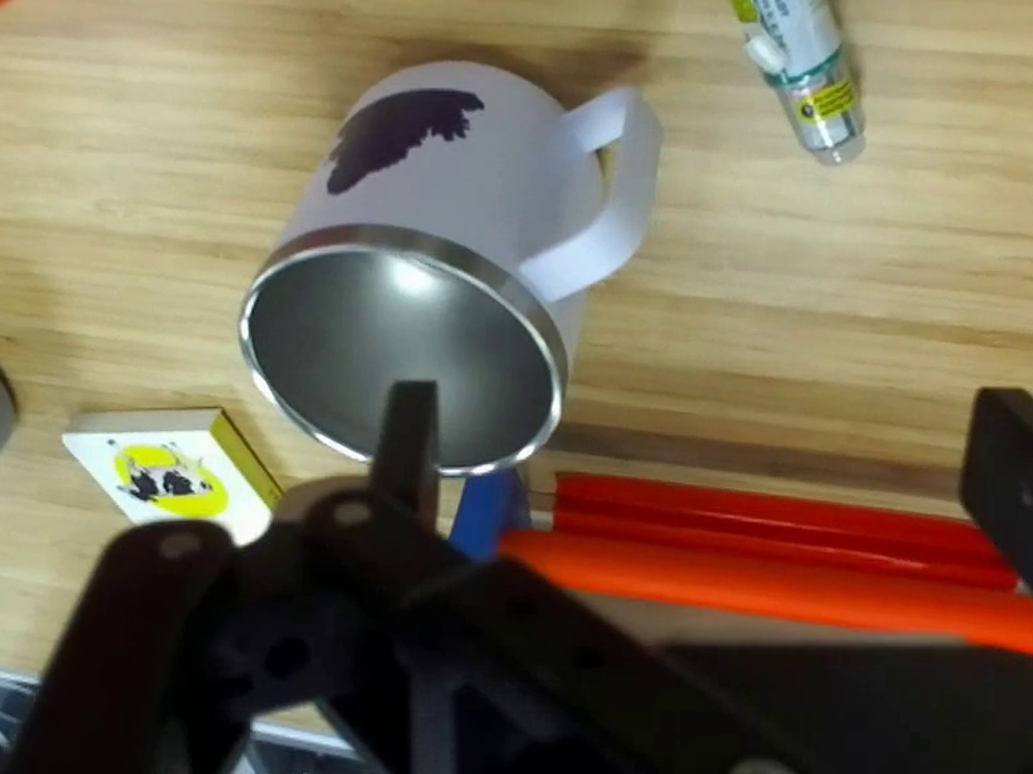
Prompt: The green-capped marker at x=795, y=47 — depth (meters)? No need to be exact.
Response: 0.26

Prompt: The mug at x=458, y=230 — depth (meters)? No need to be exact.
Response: 0.24

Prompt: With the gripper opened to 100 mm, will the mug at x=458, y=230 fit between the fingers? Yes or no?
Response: yes

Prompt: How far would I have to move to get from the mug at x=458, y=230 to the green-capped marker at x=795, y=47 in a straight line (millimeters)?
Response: 104

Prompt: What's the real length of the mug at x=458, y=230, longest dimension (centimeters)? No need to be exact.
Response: 12

